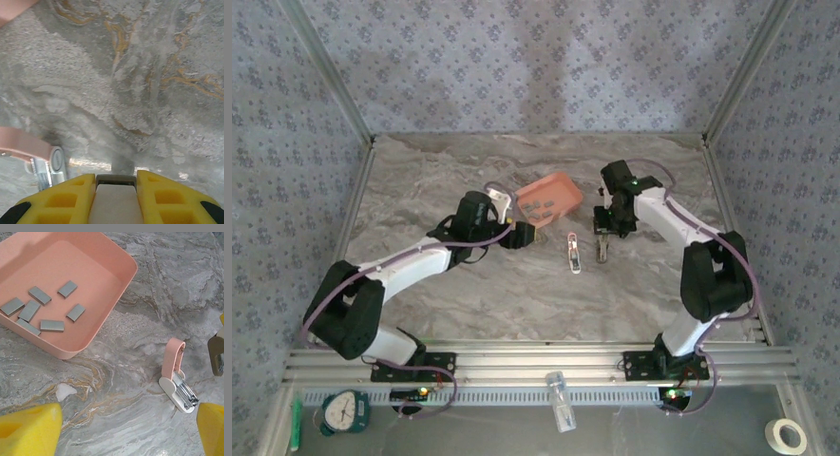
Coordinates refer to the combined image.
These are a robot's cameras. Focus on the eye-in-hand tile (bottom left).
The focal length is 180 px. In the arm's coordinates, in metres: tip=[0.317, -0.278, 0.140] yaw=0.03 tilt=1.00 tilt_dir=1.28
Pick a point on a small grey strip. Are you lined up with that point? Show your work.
Small grey strip: pixel (75, 312)
Going straight down, the gripper lands at: (79, 426)
Gap right in the image ≈ -0.022 m
Gap up in the image ≈ 0.132 m
Image right, in the arm's axes = (cos(yaw), sin(yaw)) = (cos(0.03), sin(0.03)) = (1.000, 0.030)
Image up, in the arm's axes = (-sin(yaw), cos(yaw)) = (-0.030, 1.000)
Move = gap right · image right + gap up · image up = -0.022 · (1.000, 0.030) + 0.132 · (-0.030, 1.000) = (-0.026, 0.131) m
Target = tip + move = (0.317, -0.278) + (-0.026, 0.131) = (0.291, -0.147) m
Distance to move = √((-0.026)² + 0.131²) = 0.134 m
Lined up (within 0.02 m)? 0.134 ≥ 0.02, so no
